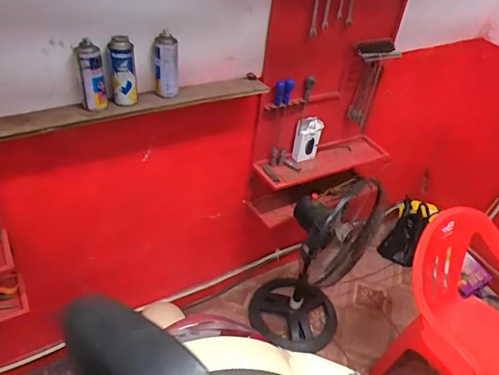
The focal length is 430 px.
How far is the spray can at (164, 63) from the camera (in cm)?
117.3
